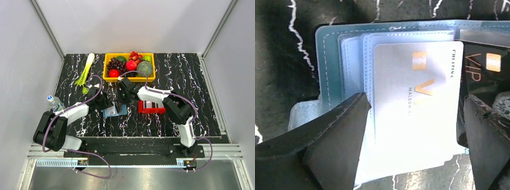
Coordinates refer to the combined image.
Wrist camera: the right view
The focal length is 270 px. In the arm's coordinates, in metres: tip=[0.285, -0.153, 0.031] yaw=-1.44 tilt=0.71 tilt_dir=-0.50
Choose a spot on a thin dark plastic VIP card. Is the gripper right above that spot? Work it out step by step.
Thin dark plastic VIP card: at (502, 70)
Going straight down, the gripper lands at: (404, 91)
Offset right in the picture: about 0.049 m
Offset up in the picture: about 0.015 m
Picture right, in the arm's axes = (cos(yaw), sin(yaw)) = (cos(-1.44), sin(-1.44)) = (0.130, -0.991)
Picture up, in the arm's axes = (-sin(yaw), cos(yaw)) = (0.991, 0.130)
Move = offset right * picture right + offset up * picture up = 0.049 * (0.130, -0.991) + 0.015 * (0.991, 0.130) = (0.021, -0.047) m
Target = tip + move = (0.285, -0.153) + (0.021, -0.047) = (0.306, -0.200) m
Length of the move = sqrt(0.021^2 + (-0.047)^2) = 0.051 m
Lined up (within 0.02 m)? 0.051 >= 0.02, so no
